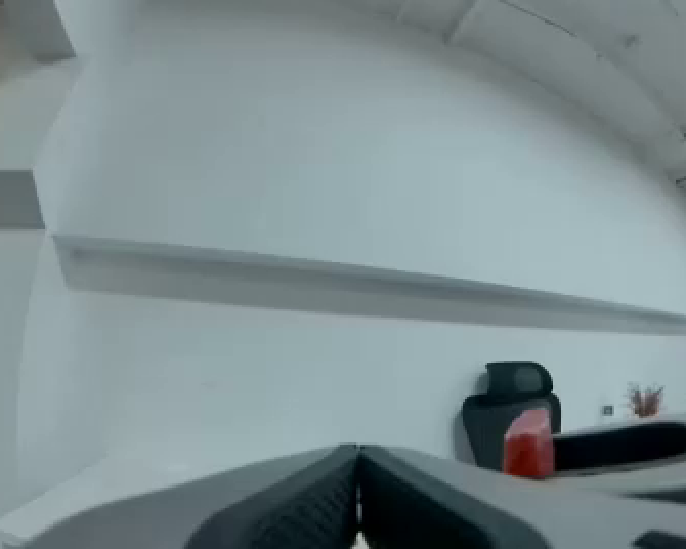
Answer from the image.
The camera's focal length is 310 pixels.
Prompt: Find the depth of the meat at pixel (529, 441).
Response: 0.121 m

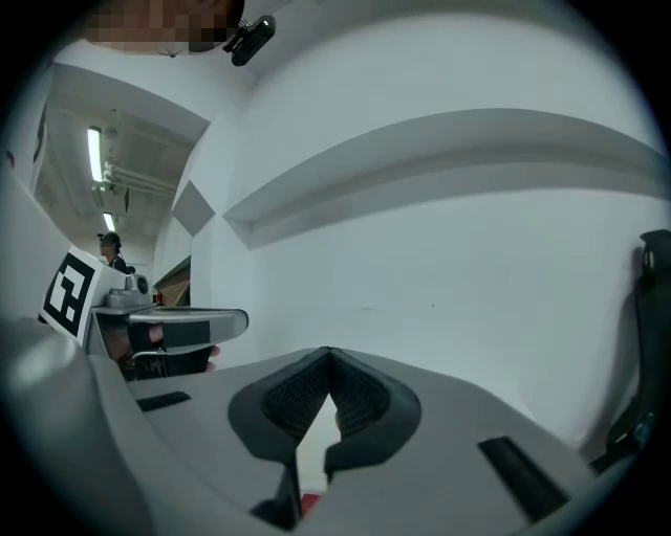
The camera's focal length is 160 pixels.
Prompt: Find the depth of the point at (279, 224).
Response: 0.648 m

